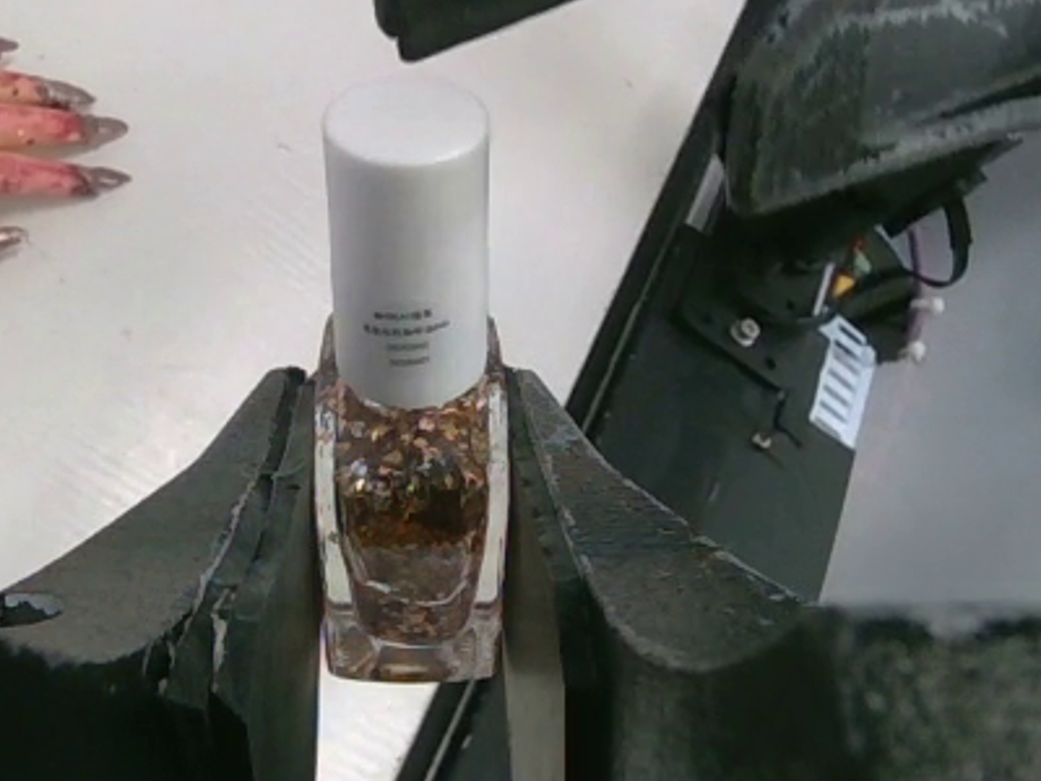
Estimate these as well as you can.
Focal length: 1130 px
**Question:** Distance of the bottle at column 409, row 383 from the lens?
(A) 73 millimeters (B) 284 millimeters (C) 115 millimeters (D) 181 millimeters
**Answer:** C

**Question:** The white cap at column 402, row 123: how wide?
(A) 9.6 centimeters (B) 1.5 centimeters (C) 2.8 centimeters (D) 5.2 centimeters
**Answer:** B

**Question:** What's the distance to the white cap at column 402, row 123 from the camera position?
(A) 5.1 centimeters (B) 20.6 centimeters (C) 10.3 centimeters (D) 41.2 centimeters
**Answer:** C

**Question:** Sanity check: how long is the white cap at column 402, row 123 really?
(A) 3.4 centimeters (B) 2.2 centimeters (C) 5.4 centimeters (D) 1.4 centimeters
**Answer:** A

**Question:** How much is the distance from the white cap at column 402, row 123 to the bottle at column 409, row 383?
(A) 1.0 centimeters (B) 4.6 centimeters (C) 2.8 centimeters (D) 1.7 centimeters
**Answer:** C

